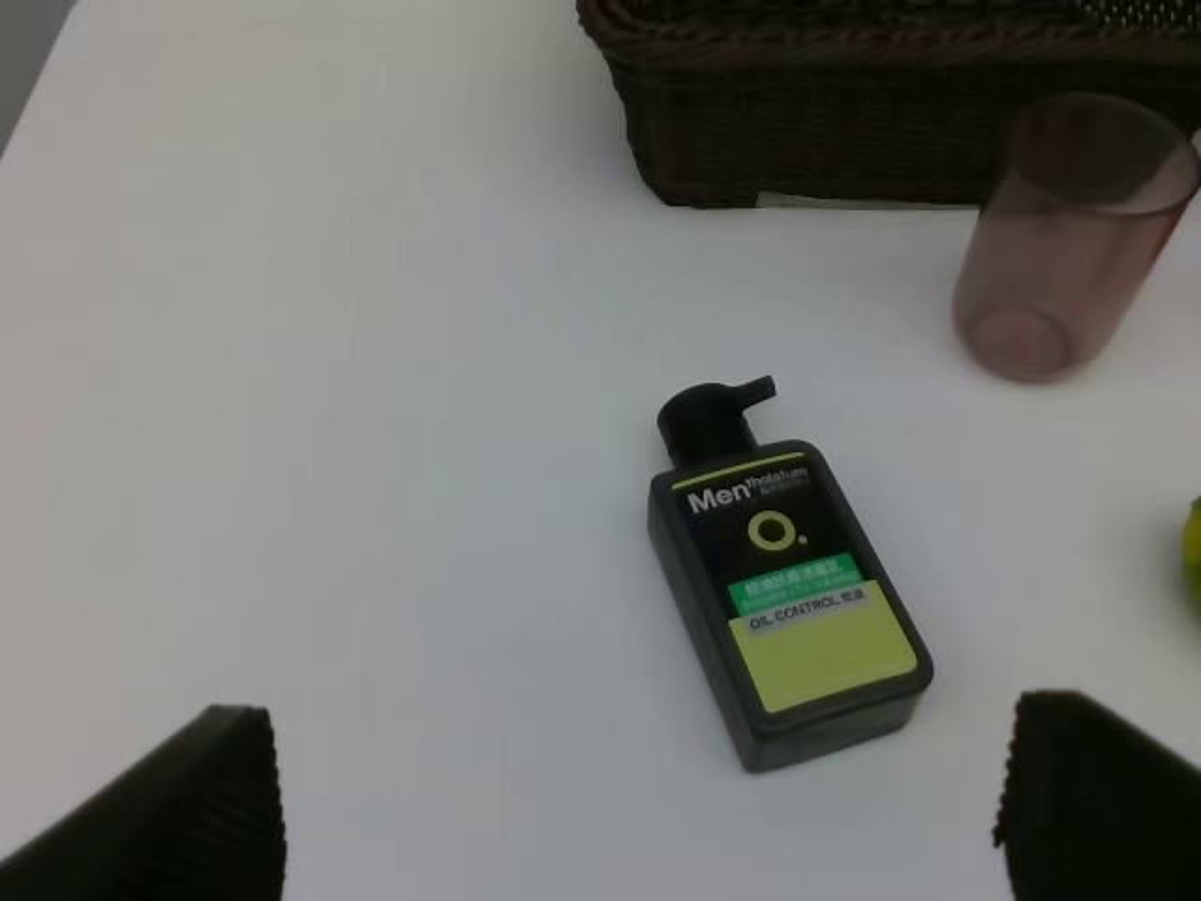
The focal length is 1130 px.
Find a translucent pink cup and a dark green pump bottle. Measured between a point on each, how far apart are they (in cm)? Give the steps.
Translucent pink cup: pixel (1070, 233), depth ≈ 40.4 cm
Dark green pump bottle: pixel (789, 601), depth ≈ 37.6 cm
Offset in the image plane ≈ 16.3 cm
Depth offset = 40.4 − 37.6 = 2.8 cm
Straight-line distance = √(offset in the image plane² + depth offset²) = √(16.3² + 2.8²) = 16.5 cm
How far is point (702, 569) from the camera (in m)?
0.38
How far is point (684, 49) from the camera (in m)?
0.45
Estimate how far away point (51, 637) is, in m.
0.41
